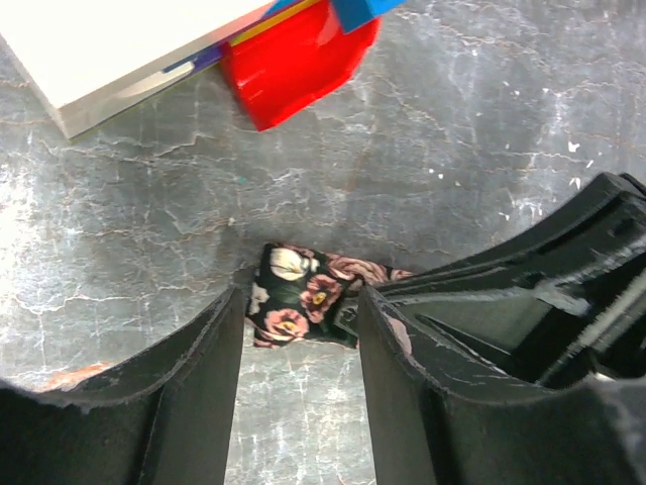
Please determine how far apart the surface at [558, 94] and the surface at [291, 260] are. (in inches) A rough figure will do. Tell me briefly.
Going straight from the surface at [558, 94] to the surface at [291, 260] covers 9 inches.
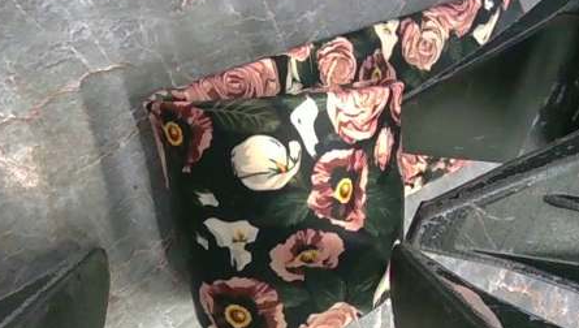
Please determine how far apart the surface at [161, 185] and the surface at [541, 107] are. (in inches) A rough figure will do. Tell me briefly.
Going straight from the surface at [161, 185] to the surface at [541, 107] covers 5 inches.
